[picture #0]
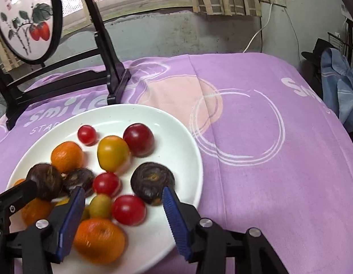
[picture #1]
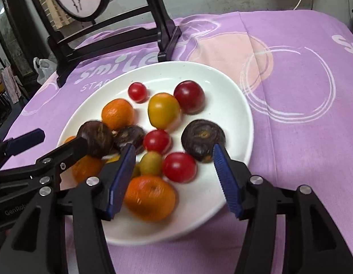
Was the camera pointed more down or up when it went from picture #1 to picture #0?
Up
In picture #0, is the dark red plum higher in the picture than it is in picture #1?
No
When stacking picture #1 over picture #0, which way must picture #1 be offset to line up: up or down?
Down
